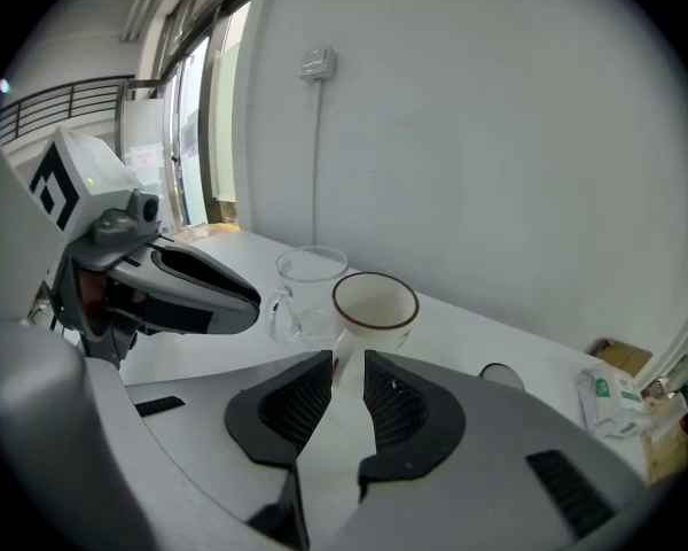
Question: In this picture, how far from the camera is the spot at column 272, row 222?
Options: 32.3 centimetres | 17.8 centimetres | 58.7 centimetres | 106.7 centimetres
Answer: 58.7 centimetres

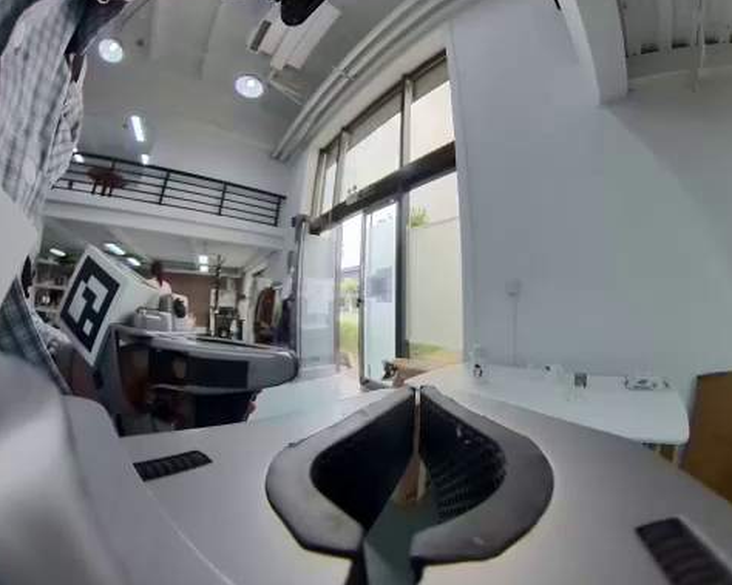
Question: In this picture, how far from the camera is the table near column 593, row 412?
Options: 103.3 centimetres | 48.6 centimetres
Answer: 48.6 centimetres

